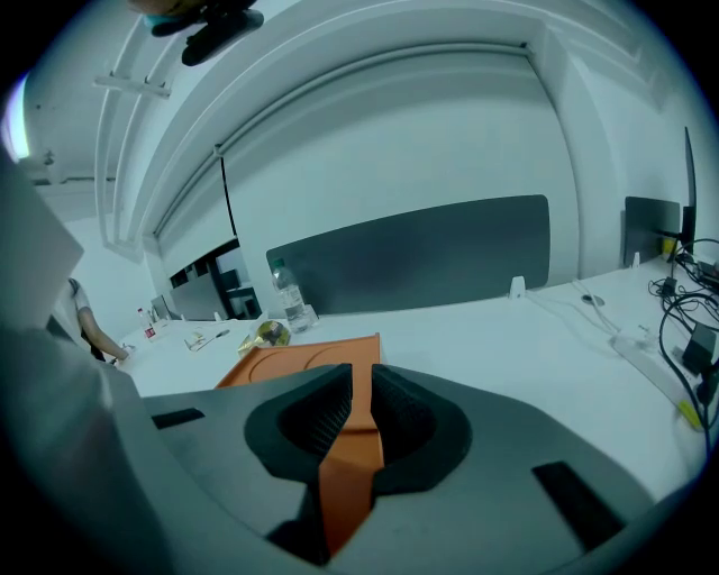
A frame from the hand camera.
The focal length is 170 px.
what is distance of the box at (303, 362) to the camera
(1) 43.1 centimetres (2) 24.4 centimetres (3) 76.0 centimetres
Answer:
(2)
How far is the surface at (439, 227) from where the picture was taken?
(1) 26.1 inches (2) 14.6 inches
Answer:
(2)
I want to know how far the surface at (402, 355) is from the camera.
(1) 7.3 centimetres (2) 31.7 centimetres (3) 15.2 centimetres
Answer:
(2)
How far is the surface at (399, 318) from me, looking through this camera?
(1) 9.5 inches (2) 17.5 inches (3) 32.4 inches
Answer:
(2)
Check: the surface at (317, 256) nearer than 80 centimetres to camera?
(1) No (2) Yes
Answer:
(2)
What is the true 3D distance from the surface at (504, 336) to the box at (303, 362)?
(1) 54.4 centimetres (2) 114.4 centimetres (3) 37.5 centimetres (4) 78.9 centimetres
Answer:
(3)
